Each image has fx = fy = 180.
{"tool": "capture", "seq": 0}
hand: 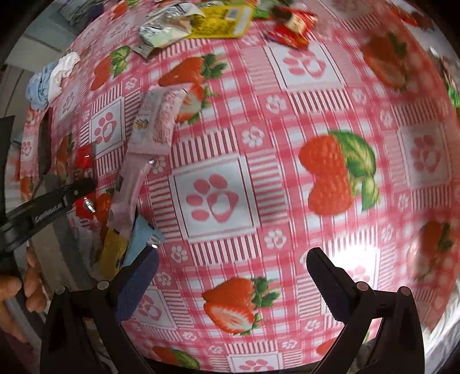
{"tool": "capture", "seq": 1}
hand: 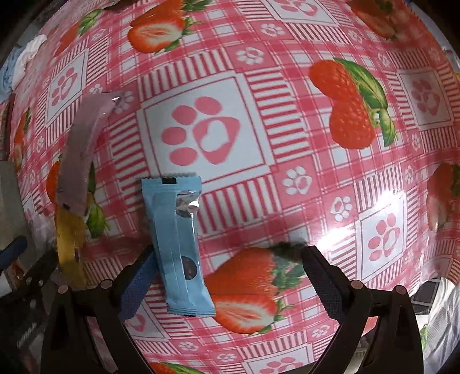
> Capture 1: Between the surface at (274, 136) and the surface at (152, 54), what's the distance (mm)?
Best guess: 139 mm.
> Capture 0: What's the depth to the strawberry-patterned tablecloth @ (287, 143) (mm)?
Approximately 237 mm.
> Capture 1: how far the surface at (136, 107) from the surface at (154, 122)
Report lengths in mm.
Close to 25 mm.
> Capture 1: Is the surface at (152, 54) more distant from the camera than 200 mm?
no
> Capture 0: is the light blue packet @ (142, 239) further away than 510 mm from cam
no
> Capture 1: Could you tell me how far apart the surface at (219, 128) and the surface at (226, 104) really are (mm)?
Around 20 mm, point to point.
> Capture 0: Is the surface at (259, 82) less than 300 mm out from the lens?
yes
